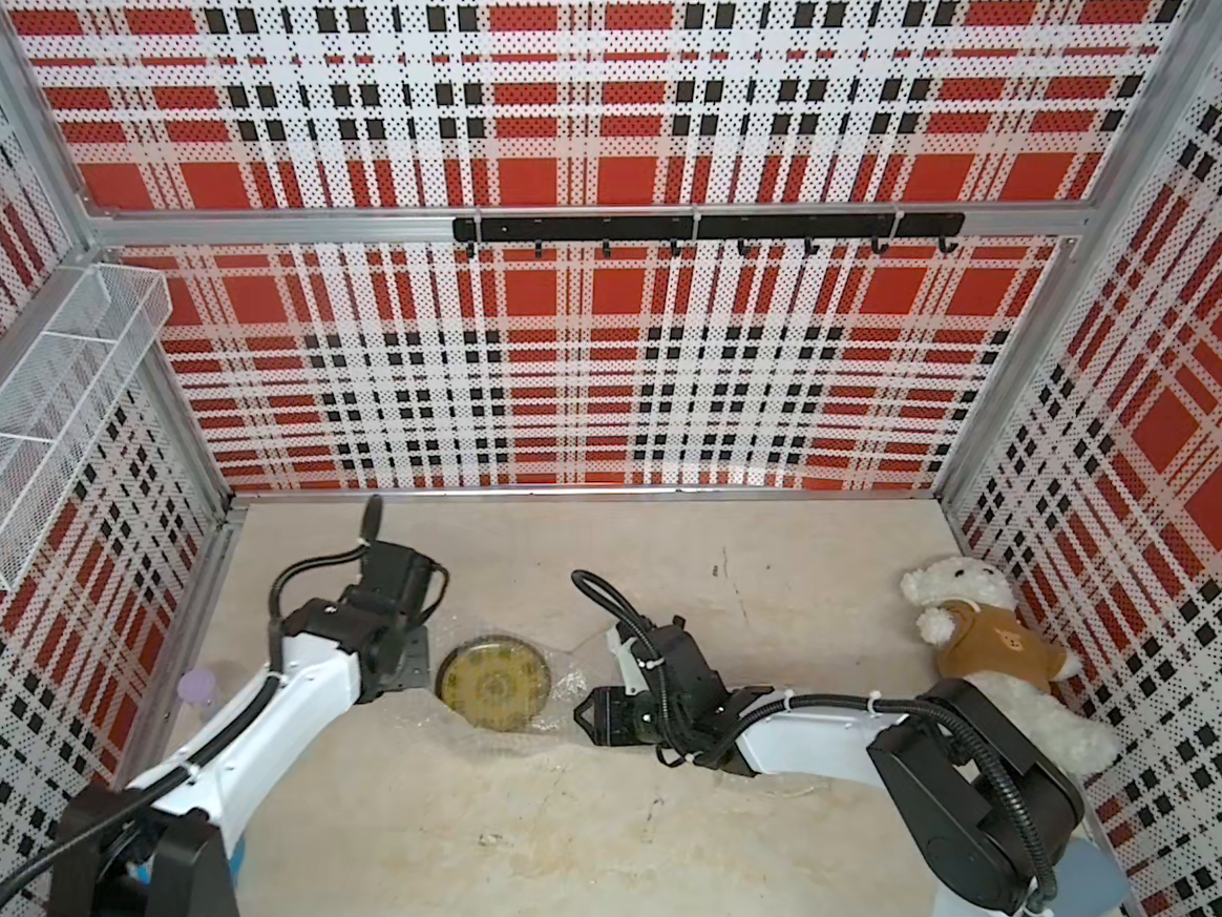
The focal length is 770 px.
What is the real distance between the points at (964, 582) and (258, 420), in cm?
103.2
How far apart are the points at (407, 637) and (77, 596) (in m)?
0.436
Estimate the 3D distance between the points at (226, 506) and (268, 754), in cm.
85.5
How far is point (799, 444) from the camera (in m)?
1.230
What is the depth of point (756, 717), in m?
0.669
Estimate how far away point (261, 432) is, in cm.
118.7
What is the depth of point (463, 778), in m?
0.918
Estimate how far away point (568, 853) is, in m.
0.876
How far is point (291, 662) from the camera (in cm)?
56.8
